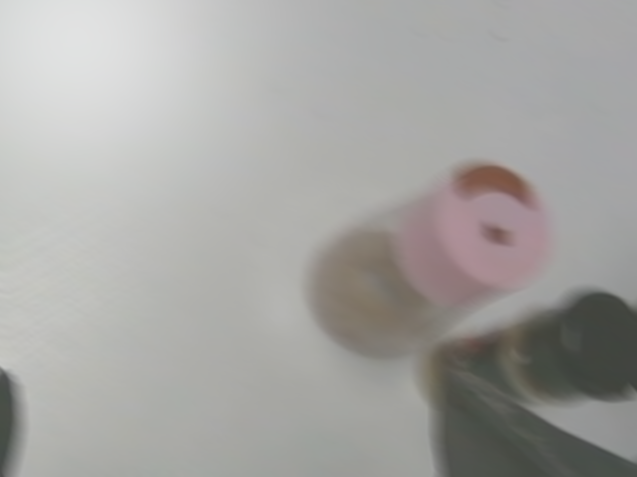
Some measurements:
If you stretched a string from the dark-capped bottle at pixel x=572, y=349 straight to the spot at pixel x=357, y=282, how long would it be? 9.0 centimeters
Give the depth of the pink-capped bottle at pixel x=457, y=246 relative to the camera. 26.7 centimeters
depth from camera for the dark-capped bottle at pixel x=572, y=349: 27.3 centimeters
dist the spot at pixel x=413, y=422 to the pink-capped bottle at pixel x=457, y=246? 12.5 centimeters
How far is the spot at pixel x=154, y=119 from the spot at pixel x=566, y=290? 23.4 centimeters
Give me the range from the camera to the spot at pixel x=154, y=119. 35.2 centimeters
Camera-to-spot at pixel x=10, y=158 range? 32.1 centimeters
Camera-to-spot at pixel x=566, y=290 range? 41.4 centimeters
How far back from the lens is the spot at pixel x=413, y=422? 35.8 centimeters
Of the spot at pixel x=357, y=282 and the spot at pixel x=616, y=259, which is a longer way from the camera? The spot at pixel x=616, y=259
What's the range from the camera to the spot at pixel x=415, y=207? 28.7 centimeters
